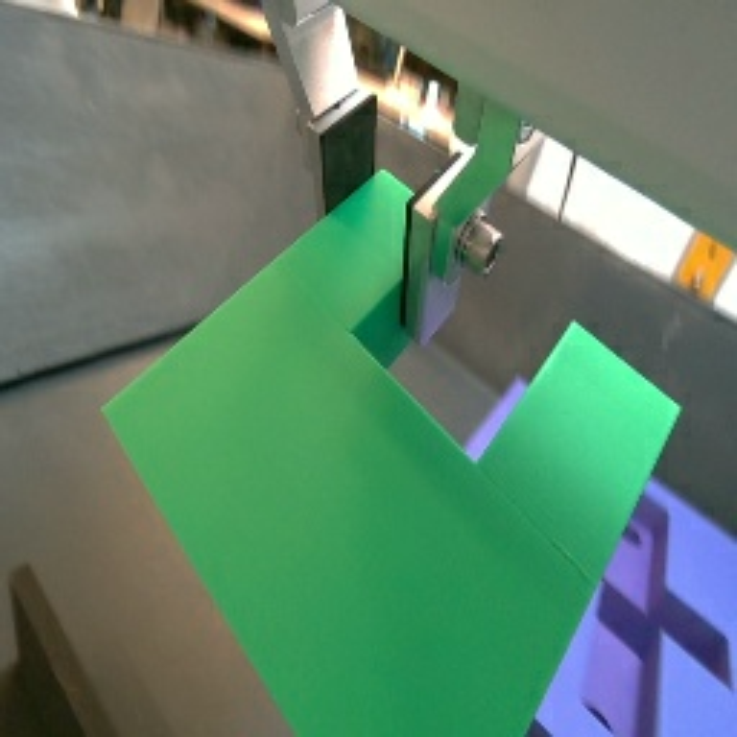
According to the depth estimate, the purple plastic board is 0.25 metres from the camera.
